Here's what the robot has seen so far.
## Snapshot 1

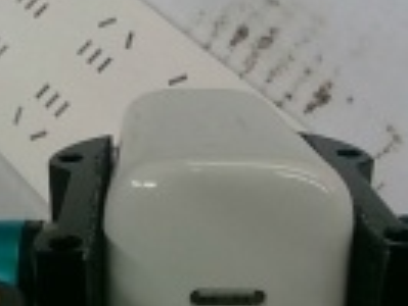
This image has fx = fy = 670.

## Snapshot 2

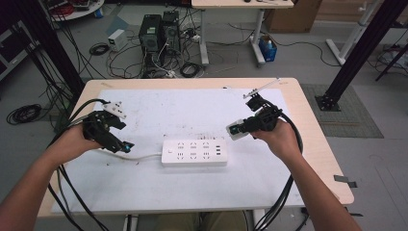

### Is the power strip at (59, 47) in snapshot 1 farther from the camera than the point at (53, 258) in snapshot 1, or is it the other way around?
The power strip at (59, 47) in snapshot 1.

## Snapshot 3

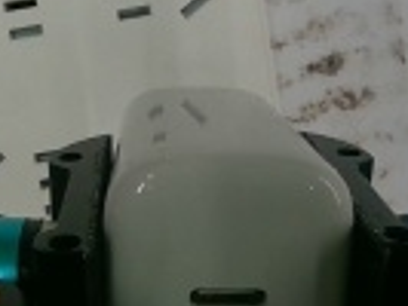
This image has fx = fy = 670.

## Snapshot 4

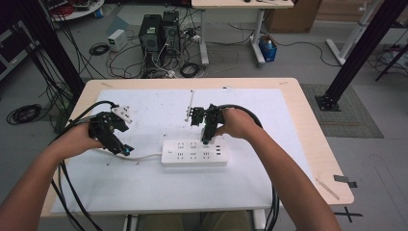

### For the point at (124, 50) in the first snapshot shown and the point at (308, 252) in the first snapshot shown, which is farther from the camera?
The point at (124, 50) in the first snapshot shown.

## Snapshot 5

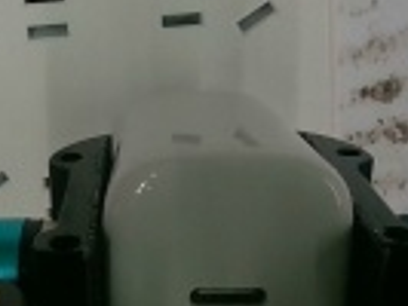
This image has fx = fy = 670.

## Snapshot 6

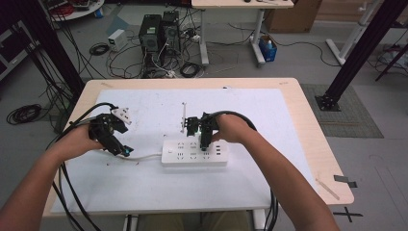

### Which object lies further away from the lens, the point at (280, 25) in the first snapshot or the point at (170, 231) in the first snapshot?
The point at (280, 25) in the first snapshot.

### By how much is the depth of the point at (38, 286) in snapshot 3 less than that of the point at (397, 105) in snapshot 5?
0.092m.

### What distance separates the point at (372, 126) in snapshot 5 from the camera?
About 0.168m.

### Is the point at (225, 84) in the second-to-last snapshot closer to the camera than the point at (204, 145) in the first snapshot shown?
No.

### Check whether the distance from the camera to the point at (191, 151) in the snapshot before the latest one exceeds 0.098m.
No.

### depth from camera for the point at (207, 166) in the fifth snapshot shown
About 0.077m.

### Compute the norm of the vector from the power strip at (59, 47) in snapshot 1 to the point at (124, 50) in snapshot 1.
About 0.028m.

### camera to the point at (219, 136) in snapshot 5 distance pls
About 0.083m.

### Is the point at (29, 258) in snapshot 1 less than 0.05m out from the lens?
No.

